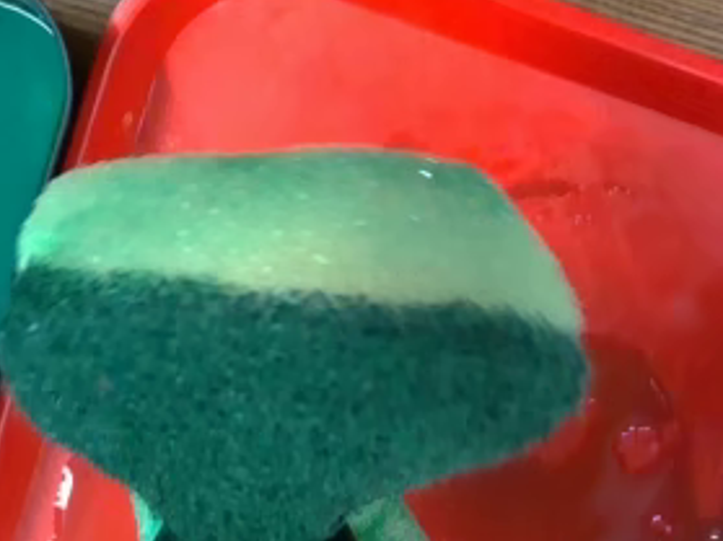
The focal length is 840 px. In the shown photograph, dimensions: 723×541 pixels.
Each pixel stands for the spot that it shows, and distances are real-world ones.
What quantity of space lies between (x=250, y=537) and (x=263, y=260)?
0.079ft

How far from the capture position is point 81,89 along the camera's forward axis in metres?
0.204

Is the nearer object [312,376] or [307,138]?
[312,376]

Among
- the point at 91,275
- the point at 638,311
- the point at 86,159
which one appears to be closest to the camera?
the point at 91,275

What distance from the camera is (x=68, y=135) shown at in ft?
0.676

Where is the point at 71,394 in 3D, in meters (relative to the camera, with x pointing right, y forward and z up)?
(-0.024, 0.068, -0.010)

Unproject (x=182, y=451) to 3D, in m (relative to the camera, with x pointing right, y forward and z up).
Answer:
(-0.015, 0.070, -0.015)

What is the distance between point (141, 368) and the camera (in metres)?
0.068

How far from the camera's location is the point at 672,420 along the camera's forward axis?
24.9 centimetres

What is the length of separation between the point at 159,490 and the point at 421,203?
0.112 ft

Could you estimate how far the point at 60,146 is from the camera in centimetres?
20.4

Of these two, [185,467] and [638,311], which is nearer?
[185,467]

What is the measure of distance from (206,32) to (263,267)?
0.150 metres

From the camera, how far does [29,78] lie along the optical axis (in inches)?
7.86

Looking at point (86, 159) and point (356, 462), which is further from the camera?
point (86, 159)

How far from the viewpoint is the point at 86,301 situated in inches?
2.64

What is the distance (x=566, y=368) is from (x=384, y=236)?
0.019 metres

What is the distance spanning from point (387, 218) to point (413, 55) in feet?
0.480

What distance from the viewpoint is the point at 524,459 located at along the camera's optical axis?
246mm

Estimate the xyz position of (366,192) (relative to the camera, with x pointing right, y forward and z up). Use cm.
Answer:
(0.0, 7.6, 0.7)

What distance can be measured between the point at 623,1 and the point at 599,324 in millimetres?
85

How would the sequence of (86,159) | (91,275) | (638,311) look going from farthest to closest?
(638,311), (86,159), (91,275)

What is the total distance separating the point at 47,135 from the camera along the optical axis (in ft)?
0.669
